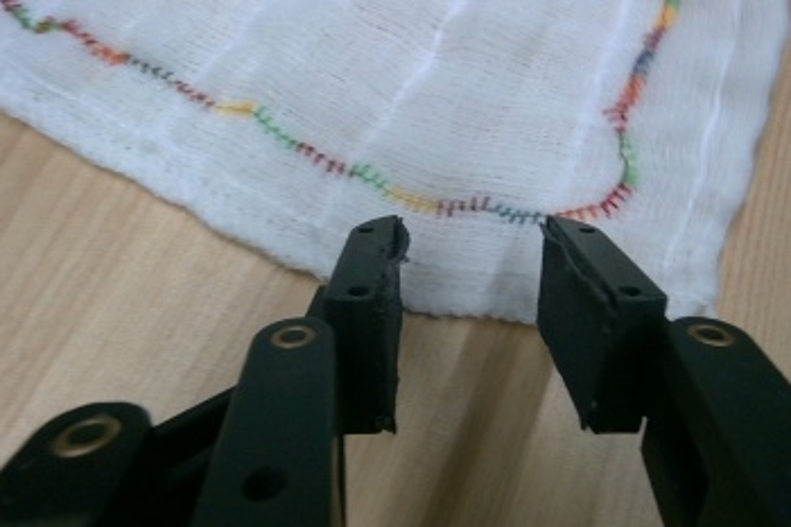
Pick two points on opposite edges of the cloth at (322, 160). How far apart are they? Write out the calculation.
Actual size ≈ 17.1 cm
Edge pixels: (89, 160), (753, 160)
Size in the image = 753 - 89 = 664 px
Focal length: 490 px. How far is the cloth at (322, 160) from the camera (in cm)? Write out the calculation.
Distance from the camera = focal length × actual size / size in the image = 490 × 17.1 / 664 = 12.6 cm
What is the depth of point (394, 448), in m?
0.102
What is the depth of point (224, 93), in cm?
12.8
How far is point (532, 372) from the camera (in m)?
0.109
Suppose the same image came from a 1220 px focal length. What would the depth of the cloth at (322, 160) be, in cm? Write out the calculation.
Distance from the camera = focal length × actual size / size in the image = 1220 × 17.1 / 664 = 31.4 cm
